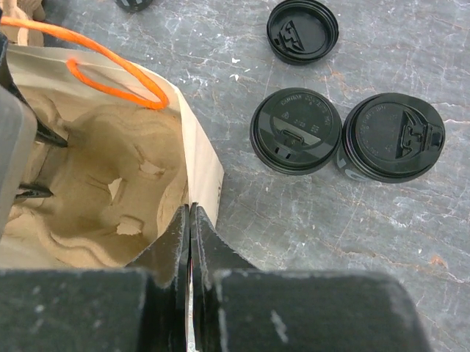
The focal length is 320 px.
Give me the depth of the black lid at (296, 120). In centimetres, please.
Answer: 31.1cm
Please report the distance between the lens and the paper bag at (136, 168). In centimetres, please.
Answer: 22.9cm
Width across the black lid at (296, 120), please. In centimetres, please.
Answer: 8.6cm
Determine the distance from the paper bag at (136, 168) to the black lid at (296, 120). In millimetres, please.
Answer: 171mm
